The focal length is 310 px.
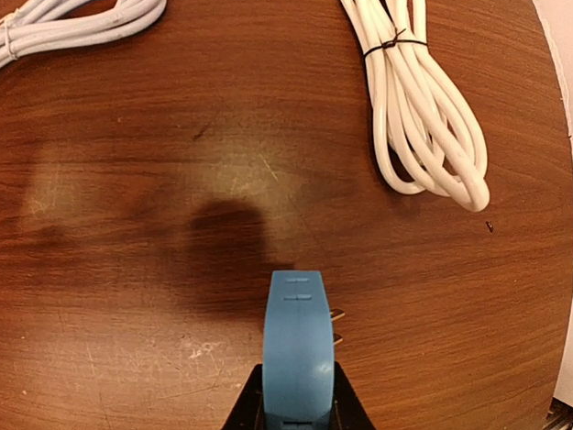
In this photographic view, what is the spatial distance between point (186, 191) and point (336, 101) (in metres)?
0.09

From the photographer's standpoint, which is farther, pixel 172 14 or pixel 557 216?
pixel 557 216

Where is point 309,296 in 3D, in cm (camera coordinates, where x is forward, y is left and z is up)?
(8.6, -0.6, -2.3)

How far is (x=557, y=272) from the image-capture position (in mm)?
190

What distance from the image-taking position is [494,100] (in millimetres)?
178

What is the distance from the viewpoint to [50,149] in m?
0.13

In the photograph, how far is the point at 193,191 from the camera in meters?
0.15

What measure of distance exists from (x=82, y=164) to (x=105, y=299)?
0.07 meters

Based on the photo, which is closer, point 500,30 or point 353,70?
point 353,70

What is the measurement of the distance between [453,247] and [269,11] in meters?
0.18

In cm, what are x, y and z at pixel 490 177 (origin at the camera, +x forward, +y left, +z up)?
(17.6, -13.6, 2.5)

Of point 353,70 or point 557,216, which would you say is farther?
point 557,216

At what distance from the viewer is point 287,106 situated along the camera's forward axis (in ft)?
0.51

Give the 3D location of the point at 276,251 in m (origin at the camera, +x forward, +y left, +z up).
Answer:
(0.153, 0.005, -0.018)

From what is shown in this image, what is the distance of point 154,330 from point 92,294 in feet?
0.13

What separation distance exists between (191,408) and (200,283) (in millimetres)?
75

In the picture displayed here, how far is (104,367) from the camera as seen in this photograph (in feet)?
0.45

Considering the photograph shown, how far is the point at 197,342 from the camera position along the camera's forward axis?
14.6 centimetres

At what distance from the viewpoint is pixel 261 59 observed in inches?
5.98

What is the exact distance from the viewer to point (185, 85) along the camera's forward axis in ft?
0.48

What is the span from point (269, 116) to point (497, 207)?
0.522 ft
